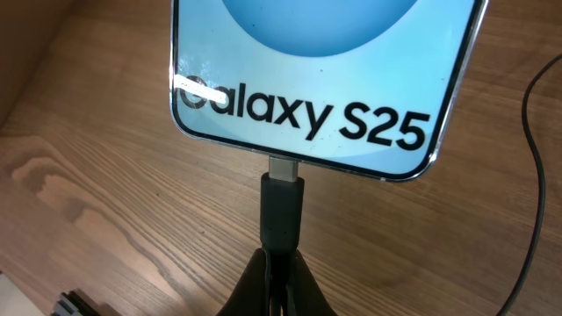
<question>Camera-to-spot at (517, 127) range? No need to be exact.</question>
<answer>32cm</answer>
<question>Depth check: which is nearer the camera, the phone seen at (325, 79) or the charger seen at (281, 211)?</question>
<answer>the phone</answer>
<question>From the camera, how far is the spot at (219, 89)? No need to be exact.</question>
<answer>7cm</answer>
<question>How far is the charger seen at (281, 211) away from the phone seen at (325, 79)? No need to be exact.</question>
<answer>4cm</answer>
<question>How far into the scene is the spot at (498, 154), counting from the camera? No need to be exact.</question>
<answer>32cm</answer>
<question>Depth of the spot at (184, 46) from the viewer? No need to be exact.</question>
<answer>7cm</answer>
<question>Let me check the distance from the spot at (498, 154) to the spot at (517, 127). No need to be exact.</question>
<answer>4cm</answer>
